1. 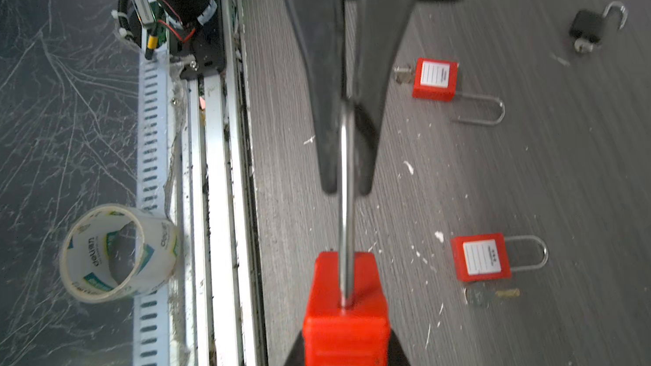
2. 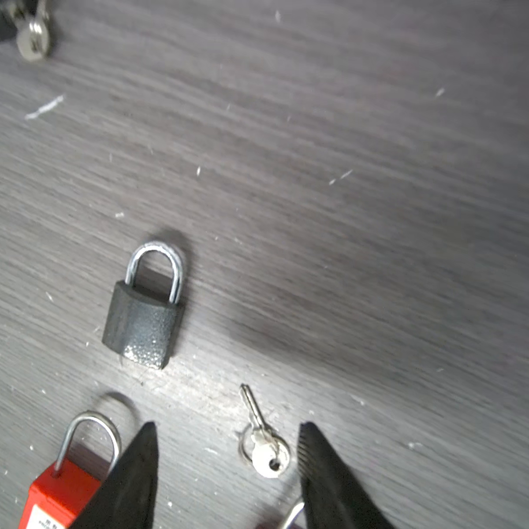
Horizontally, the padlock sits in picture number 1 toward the right.
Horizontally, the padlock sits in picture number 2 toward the left.
